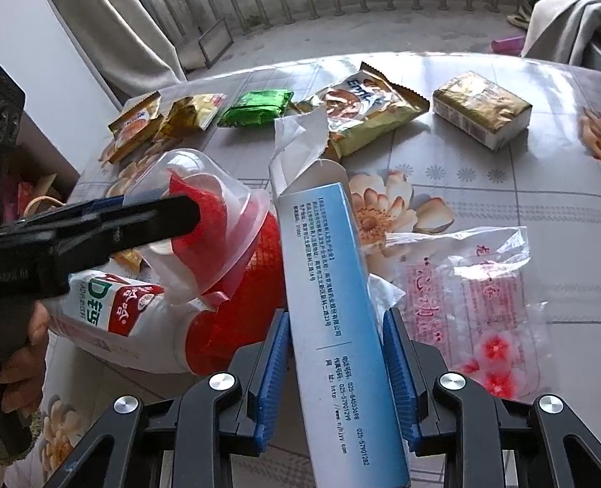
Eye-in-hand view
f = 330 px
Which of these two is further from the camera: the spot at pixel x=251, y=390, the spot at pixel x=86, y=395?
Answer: The spot at pixel x=86, y=395.
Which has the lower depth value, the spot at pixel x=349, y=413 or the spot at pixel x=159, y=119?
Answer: The spot at pixel x=349, y=413.
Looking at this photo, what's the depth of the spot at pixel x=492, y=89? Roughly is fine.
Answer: 22cm.
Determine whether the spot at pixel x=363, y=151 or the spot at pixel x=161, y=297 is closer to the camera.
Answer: The spot at pixel x=161, y=297.
